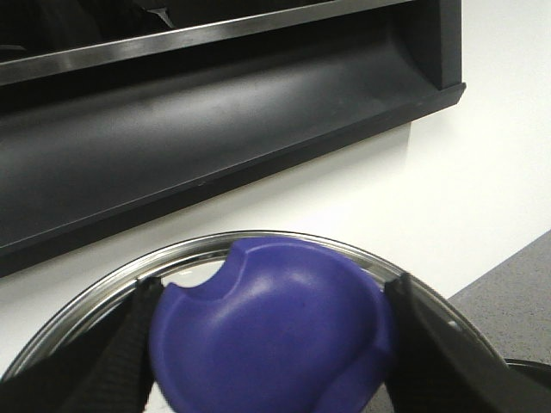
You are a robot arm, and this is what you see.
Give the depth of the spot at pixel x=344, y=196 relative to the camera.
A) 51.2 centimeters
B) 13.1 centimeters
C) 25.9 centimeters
A)
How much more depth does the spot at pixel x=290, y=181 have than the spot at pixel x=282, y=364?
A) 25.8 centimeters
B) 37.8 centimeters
B)
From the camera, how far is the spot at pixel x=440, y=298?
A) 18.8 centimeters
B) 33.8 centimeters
A)
